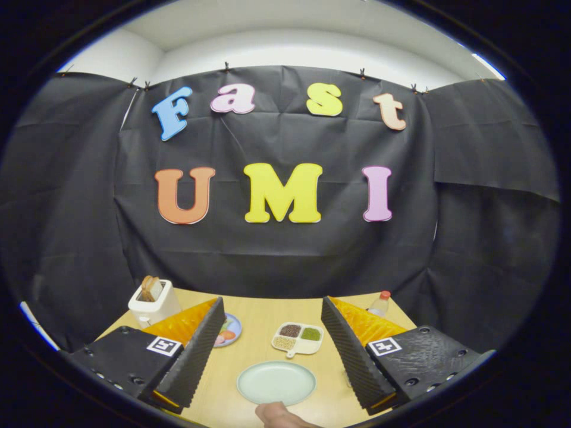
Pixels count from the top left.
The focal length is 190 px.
> Work out how far the divided dish at pixel column 298, row 339 is from the camera's viewpoint. No need to be exact. Say it as you would aloud.
forty-nine centimetres
> Work out how far the table at pixel column 256, row 315 is from the camera's viewpoint. No need to be exact. Say it as you would aloud.
sixty-three centimetres
> Work out how far the point at column 266, row 316 is from the camera's viewpoint. No need to be exact. Say it as you would aloud.
sixty-three centimetres
> Work out how far the point at column 259, row 222 is from the camera's viewpoint. No need to be exact. Say it as you would aloud.
eighty-three centimetres
> Work out how far the point at column 215, row 141 is from the camera's viewpoint. No need to be exact. Say it as you would aloud.
seventy-seven centimetres
> Work out how far the point at column 269, row 164 is from the camera's viewpoint. No need to be exact. Say it as you would aloud.
eighty-one centimetres
